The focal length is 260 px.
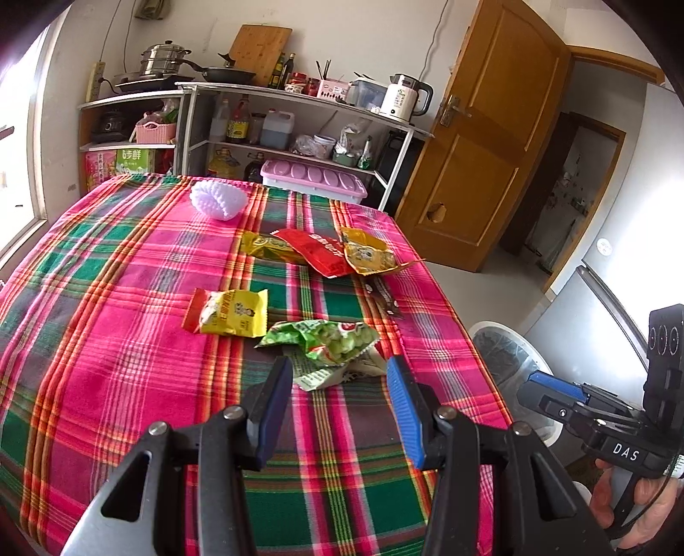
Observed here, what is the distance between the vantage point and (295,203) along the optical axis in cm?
43.1

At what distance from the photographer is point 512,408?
1.289 feet

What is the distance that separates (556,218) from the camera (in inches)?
95.12

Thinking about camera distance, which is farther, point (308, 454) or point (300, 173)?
point (300, 173)

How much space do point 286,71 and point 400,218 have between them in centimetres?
107.3

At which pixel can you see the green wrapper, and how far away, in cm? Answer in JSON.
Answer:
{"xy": [329, 342], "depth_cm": 17.8}

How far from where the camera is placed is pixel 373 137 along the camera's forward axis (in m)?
1.358

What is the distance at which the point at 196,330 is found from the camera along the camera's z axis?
18.8 cm

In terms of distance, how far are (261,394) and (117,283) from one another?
0.223 meters

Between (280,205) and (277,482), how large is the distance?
38.6cm

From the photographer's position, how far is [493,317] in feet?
4.544

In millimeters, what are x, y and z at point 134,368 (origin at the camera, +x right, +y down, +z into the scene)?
(-150, 54, 144)

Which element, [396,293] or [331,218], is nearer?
[396,293]

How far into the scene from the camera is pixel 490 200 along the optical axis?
134.8cm

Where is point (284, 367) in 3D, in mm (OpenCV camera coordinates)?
(-22, 30, 104)

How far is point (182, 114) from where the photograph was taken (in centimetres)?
80.0

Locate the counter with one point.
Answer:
[107,308]

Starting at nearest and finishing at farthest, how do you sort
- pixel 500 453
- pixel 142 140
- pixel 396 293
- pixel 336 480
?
pixel 500 453 < pixel 336 480 < pixel 396 293 < pixel 142 140

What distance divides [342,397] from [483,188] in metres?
1.563
